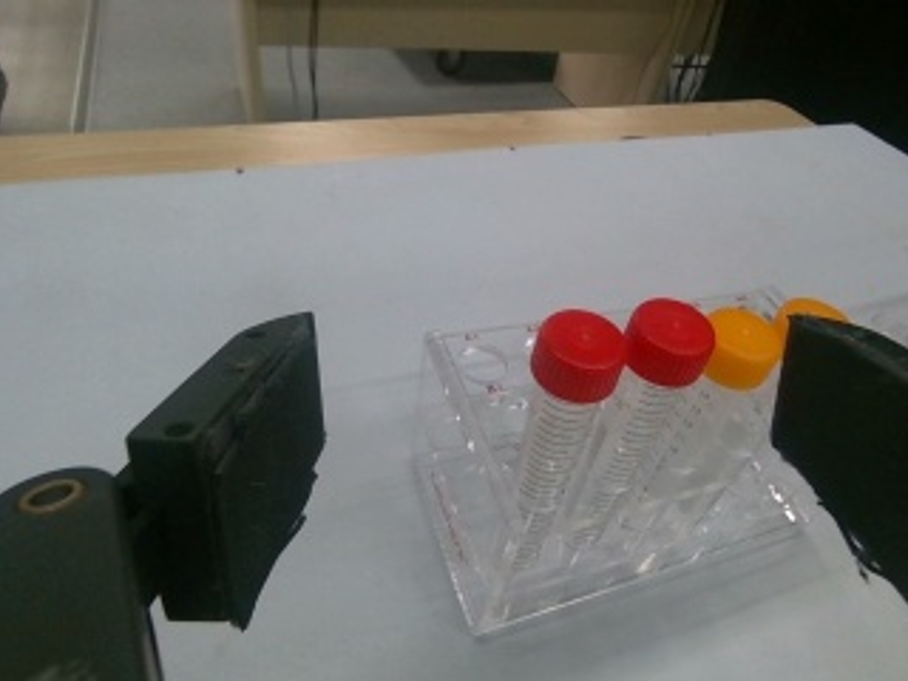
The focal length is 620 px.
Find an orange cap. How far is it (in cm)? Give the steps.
Location: (747, 356)
Endpoints: (743, 390), (747, 311)
Size in the image = sqrt((747 - 743)^2 + (390 - 311)^2) = 79 px
Real size ≈ 2.1 cm
Distance = focal length * real size / size in the image = 620 * 2.1 / 79 = 16.5 cm
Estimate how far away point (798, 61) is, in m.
1.264
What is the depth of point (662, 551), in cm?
23.1
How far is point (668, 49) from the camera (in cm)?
175.1
